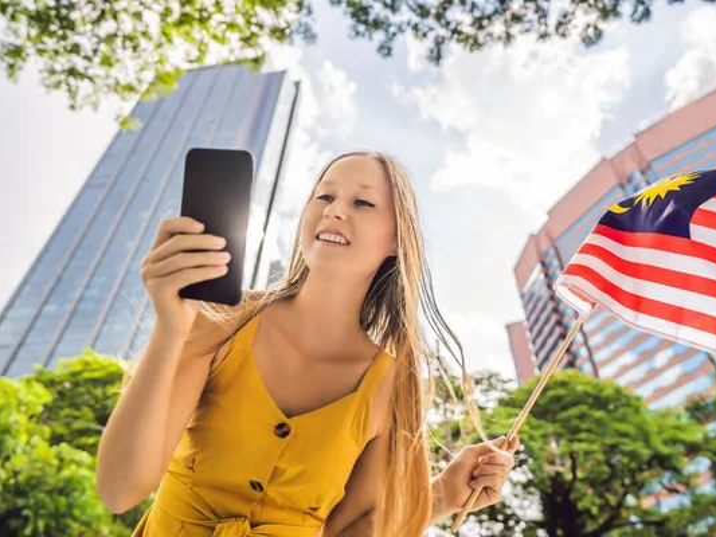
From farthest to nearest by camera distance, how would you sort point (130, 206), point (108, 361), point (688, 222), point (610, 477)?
point (130, 206)
point (108, 361)
point (610, 477)
point (688, 222)

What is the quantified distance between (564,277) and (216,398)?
5.93 ft

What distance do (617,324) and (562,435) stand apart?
60388 millimetres

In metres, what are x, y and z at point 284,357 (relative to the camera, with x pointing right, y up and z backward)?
(-0.26, -0.31, -1.64)

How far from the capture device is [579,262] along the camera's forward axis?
2.48 m

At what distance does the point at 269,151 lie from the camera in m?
58.8

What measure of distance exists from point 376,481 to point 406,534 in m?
0.20

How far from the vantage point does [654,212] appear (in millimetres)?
2547

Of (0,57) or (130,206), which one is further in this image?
(130,206)

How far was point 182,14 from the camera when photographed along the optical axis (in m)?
6.07

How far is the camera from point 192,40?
248 inches

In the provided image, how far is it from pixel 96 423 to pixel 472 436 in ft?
43.4

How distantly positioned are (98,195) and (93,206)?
1841mm

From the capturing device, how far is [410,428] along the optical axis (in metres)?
1.78

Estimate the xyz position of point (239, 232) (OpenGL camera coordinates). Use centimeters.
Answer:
(-26, 8, -104)

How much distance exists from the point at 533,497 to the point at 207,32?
1555cm

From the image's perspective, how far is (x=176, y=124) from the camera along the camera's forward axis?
219 feet

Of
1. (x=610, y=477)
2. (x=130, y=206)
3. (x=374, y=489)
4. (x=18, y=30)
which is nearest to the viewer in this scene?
(x=374, y=489)

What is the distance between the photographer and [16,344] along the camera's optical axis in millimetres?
47530

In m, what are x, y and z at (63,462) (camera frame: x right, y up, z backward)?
(-5.72, -3.77, -9.25)

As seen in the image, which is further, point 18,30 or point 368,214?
point 18,30

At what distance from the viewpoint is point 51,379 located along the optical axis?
18.2 meters
